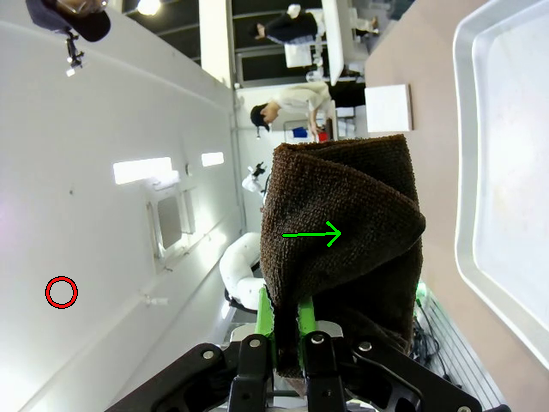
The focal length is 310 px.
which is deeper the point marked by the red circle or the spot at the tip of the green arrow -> The point marked by the red circle
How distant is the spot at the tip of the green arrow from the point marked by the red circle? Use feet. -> 7.1 ft
